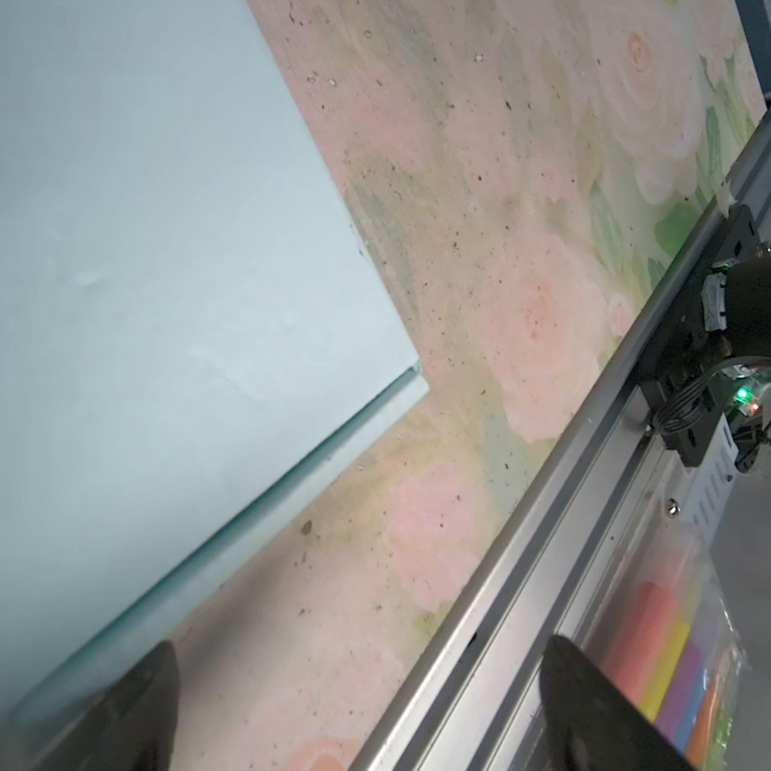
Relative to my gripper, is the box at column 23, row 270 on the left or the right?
left
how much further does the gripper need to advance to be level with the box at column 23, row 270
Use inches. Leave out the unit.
0.8
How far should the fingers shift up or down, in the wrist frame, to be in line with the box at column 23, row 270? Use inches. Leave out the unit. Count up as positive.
2.6
